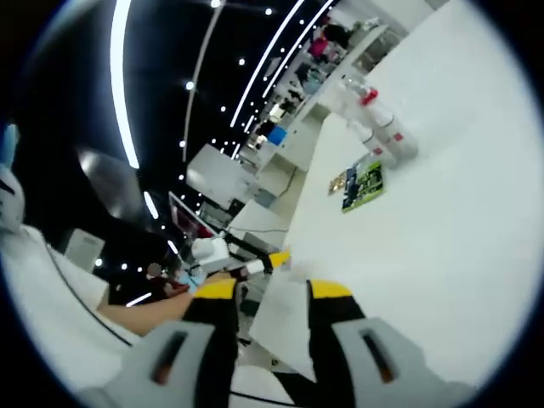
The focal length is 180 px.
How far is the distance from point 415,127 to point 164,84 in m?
3.104

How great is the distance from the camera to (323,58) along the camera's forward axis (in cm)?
326.6

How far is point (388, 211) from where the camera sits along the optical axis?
0.246m

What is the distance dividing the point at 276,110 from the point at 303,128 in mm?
2951

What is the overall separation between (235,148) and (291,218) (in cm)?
327.0

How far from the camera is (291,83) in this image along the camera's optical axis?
468.6 centimetres

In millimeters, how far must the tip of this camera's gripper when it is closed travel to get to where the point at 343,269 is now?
189

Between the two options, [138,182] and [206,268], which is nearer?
[206,268]

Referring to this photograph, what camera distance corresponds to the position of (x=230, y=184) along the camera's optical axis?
447.8 cm

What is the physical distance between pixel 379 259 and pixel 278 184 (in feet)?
11.660

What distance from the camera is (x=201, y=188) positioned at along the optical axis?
15.080 feet

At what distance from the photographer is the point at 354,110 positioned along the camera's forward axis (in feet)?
0.854

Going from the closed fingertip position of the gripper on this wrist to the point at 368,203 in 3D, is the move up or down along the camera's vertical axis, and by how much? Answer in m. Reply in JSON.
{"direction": "up", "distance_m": 0.052}

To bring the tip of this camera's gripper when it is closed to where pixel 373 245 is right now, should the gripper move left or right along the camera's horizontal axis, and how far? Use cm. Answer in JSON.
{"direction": "right", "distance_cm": 14.5}

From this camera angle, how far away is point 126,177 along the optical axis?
1.427ft

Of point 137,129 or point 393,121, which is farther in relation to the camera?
point 137,129

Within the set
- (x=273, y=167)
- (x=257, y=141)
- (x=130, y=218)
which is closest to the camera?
(x=130, y=218)

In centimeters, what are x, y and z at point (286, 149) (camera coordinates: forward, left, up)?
(285.7, -22.9, 86.9)

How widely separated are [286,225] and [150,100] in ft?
9.104

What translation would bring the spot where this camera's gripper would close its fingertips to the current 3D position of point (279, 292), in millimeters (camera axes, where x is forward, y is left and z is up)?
(281, -4, -175)

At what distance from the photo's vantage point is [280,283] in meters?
0.428

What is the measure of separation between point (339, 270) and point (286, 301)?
0.510 feet

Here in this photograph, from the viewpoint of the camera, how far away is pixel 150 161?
2.886m

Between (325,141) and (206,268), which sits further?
(325,141)

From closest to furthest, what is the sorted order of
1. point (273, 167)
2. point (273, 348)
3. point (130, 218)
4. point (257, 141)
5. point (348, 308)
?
point (348, 308) < point (273, 348) < point (130, 218) < point (273, 167) < point (257, 141)

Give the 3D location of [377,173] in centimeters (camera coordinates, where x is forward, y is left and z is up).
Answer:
(31.3, -21.1, 5.6)

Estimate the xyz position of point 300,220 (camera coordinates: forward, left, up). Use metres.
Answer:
(0.552, -0.086, -0.059)
